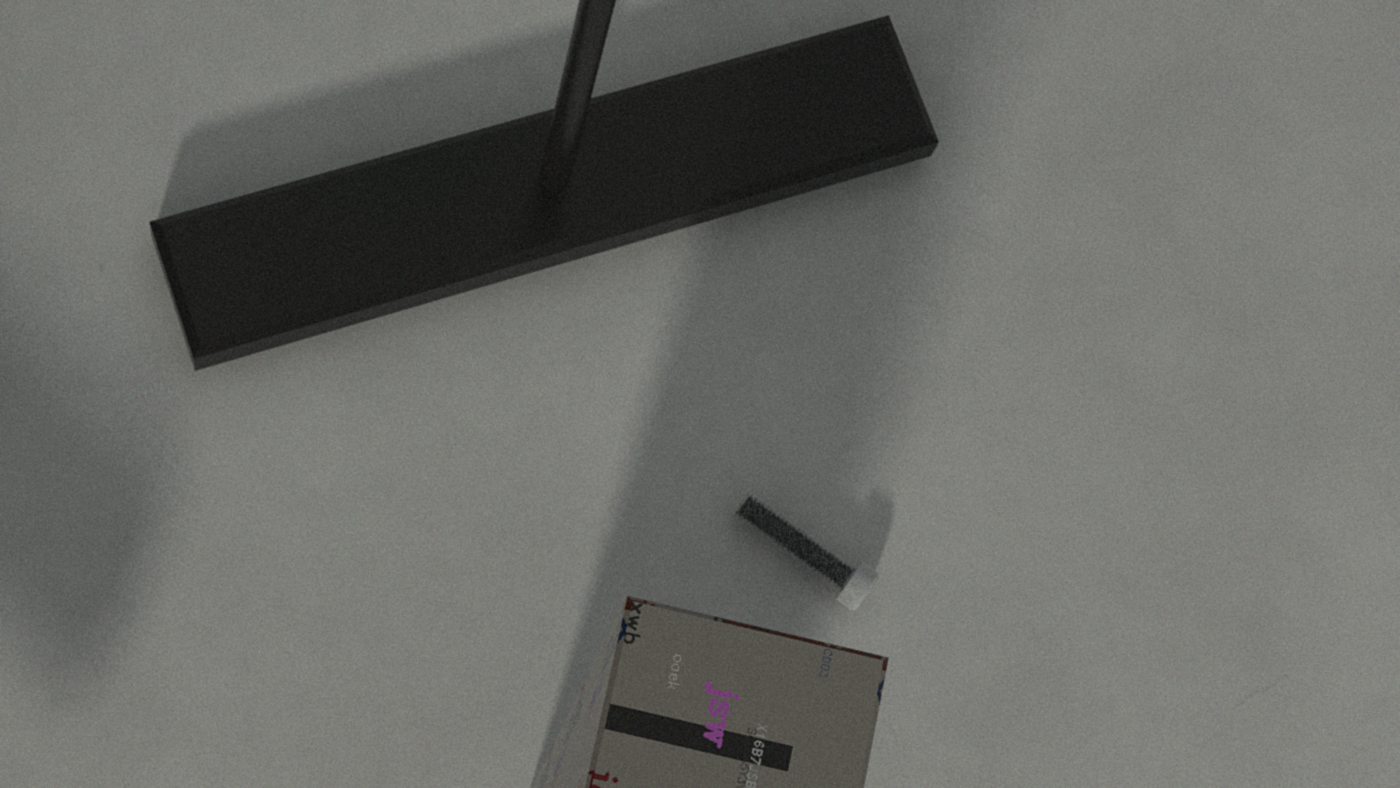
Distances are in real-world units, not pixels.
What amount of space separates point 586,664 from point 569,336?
0.223 ft

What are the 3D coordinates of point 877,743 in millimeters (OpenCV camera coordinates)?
(35, 69, 574)

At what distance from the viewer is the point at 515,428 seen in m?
0.583

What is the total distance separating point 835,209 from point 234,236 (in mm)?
125

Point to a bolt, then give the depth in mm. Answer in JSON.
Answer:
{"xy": [811, 553], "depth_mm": 577}

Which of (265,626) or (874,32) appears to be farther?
(874,32)

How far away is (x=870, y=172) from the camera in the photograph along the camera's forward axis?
1.990ft

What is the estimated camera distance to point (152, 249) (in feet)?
1.915

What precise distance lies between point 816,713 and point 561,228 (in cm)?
20.9

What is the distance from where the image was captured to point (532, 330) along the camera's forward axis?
59.0 cm

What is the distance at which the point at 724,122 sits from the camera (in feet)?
1.954

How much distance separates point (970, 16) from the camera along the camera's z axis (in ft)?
2.046

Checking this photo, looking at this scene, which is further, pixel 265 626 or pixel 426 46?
pixel 426 46

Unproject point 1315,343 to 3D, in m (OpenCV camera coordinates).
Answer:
(0.130, -0.011, 0.612)

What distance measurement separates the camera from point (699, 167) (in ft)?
1.942

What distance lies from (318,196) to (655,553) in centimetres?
9.8

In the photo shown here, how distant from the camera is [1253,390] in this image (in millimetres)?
607

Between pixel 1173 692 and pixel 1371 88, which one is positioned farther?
pixel 1371 88
